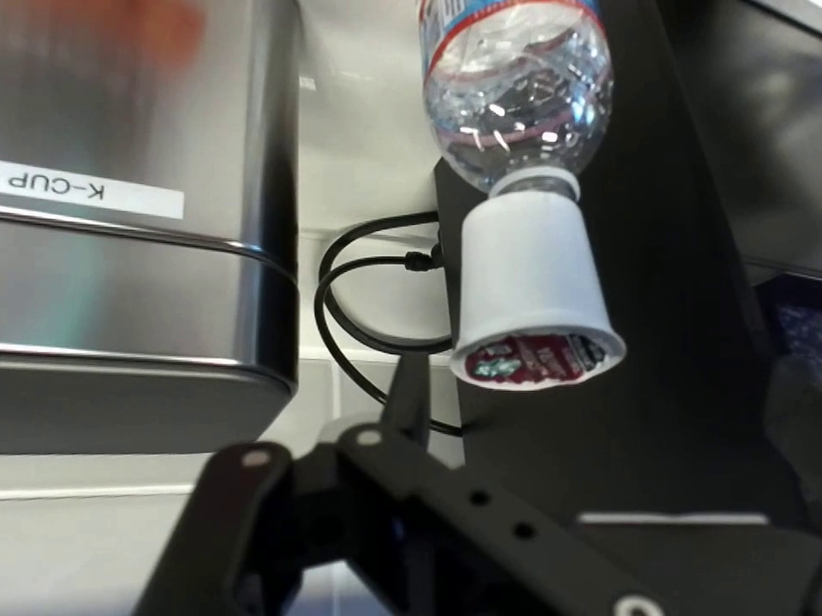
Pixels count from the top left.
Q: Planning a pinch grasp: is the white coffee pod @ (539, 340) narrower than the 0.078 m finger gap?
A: Yes.
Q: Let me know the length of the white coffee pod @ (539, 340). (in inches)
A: It comes to about 2.3 in.
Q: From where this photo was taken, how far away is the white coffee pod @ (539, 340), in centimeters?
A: That's 16.8 cm.
